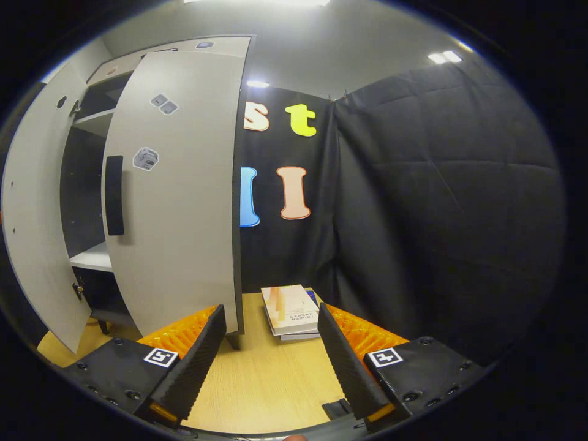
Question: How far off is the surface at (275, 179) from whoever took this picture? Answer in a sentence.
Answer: The camera sees the surface at (275, 179) at a depth of 94.9 centimetres.

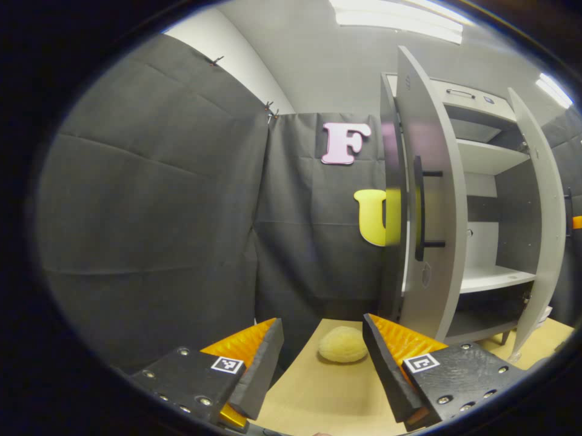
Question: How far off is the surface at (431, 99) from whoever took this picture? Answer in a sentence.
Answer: The camera sees the surface at (431, 99) at a depth of 17.0 centimetres.

